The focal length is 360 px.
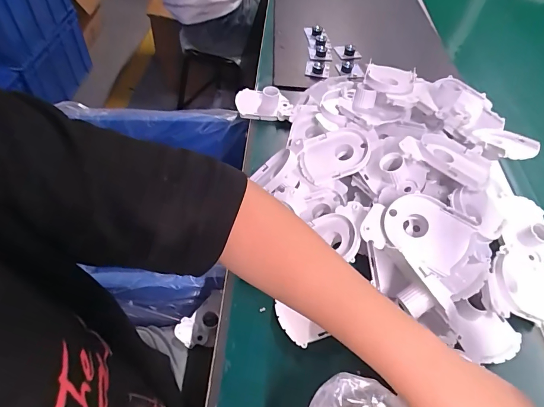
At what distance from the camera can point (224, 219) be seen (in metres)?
0.288

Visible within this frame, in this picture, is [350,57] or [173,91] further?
[173,91]

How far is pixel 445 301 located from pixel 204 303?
357mm

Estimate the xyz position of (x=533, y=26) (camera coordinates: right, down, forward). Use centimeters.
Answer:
(82.5, -55.9, 115.2)

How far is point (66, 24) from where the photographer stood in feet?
4.695

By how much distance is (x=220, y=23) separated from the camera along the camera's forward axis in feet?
3.597

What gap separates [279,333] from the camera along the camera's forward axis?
0.369 m

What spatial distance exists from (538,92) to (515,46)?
186mm

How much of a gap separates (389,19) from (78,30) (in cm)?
127.0

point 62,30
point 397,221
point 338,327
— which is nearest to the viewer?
point 338,327

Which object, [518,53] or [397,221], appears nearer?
[397,221]

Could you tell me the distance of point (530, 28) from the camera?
1.155m

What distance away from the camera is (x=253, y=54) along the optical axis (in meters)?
1.167

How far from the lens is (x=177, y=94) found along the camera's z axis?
1560 millimetres

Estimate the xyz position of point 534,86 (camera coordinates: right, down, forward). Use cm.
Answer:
(91.7, -40.9, 127.5)

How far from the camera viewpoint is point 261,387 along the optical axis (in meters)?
0.344

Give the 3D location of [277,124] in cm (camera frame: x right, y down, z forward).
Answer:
(0.9, -12.6, 57.9)

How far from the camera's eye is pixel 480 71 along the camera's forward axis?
4.355 ft

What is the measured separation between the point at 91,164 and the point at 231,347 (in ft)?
0.743

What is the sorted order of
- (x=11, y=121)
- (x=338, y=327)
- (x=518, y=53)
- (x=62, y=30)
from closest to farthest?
(x=11, y=121)
(x=338, y=327)
(x=518, y=53)
(x=62, y=30)

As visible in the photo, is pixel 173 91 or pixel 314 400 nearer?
pixel 314 400

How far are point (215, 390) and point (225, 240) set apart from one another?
0.153m

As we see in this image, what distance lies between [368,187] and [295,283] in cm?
19.6
